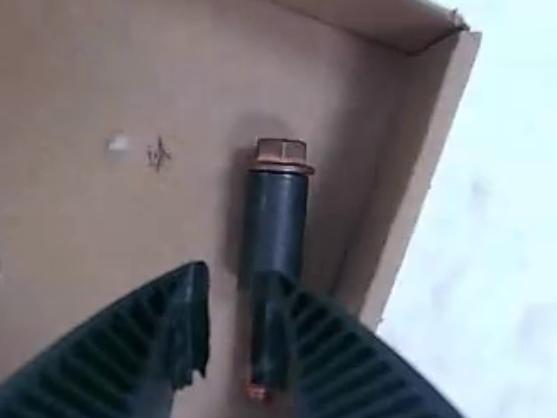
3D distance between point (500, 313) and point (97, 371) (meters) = 0.154
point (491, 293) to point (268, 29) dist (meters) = 0.101
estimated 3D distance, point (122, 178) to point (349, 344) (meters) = 0.124
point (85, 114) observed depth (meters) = 0.215
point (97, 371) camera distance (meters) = 0.101
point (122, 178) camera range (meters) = 0.217
